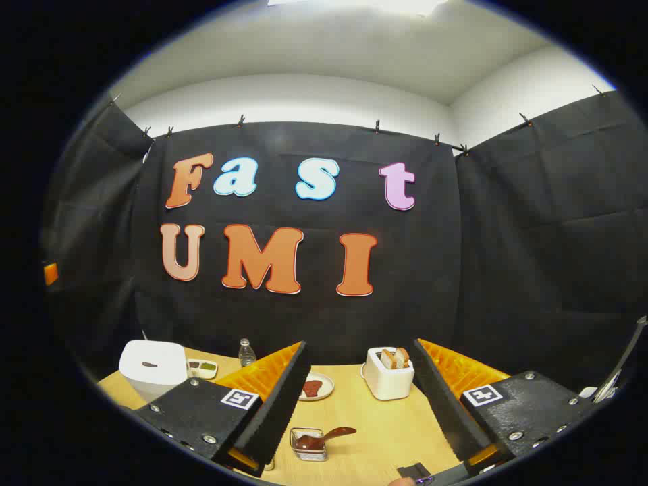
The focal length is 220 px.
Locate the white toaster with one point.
column 389, row 374
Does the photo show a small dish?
yes
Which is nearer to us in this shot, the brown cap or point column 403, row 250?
not in the image
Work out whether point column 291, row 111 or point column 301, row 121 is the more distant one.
point column 291, row 111
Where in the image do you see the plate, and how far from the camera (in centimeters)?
column 327, row 387, 58.7 cm
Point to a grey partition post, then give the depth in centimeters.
not in view
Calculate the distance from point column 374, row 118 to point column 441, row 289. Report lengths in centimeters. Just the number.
151.2
